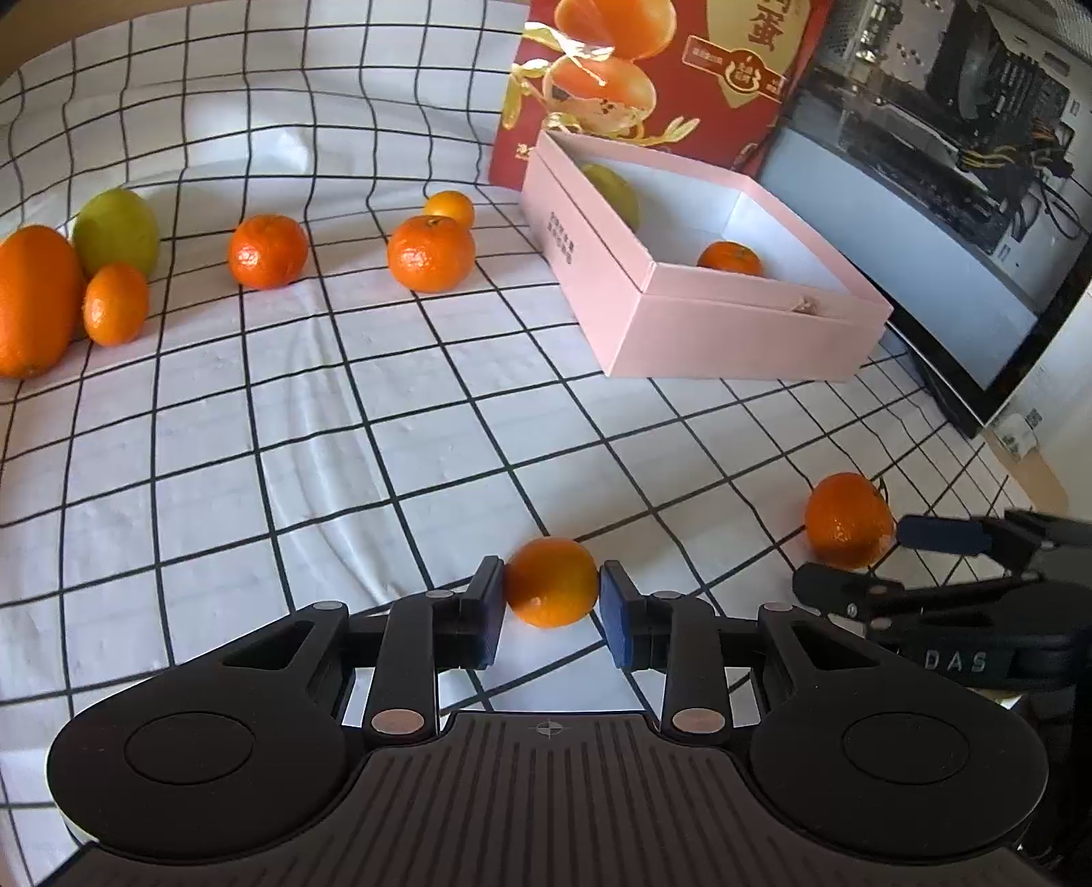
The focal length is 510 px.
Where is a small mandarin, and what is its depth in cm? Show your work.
Position in the image: (549, 572)
Edges: (551, 537), (551, 628)
Size in the image = 628 - 537 = 91 px
Real size ~ 2.5 cm
Distance from the camera = focal length * real size / size in the image = 510 * 2.5 / 91 = 14.0 cm
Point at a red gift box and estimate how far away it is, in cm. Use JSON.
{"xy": [648, 82], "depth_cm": 30.7}
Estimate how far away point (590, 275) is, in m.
0.26
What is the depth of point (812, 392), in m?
0.29
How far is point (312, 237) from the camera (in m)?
0.28
